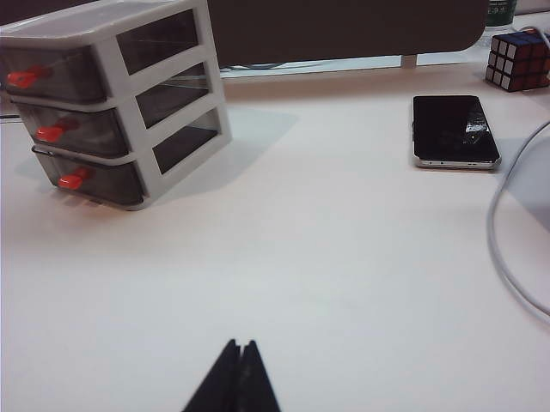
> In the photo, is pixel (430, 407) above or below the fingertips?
Below.
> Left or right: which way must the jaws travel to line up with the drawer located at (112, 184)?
left
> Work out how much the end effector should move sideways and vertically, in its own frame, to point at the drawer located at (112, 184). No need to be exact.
Left by 15 centimetres / down by 9 centimetres.
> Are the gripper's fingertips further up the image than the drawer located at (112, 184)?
No.
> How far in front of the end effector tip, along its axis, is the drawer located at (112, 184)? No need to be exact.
Roughly 25 centimetres.
